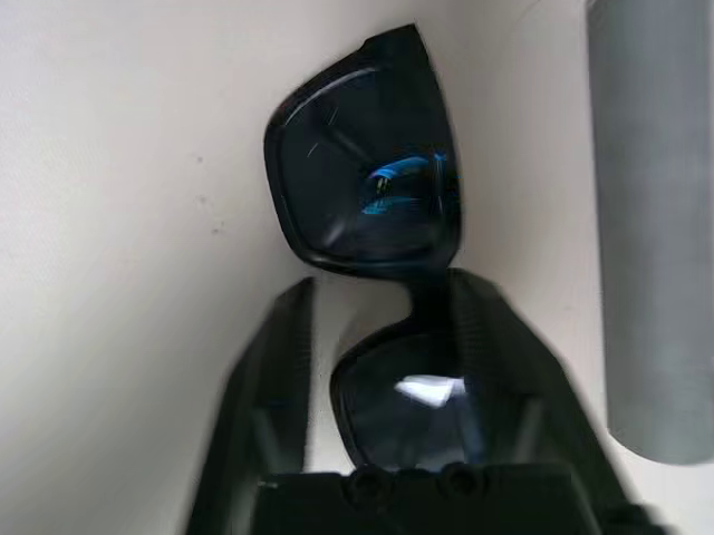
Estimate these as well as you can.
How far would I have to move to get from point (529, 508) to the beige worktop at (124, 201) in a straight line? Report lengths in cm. 12.7 centimetres
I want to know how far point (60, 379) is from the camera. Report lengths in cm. 13.2 centimetres
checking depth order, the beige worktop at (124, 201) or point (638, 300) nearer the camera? the beige worktop at (124, 201)
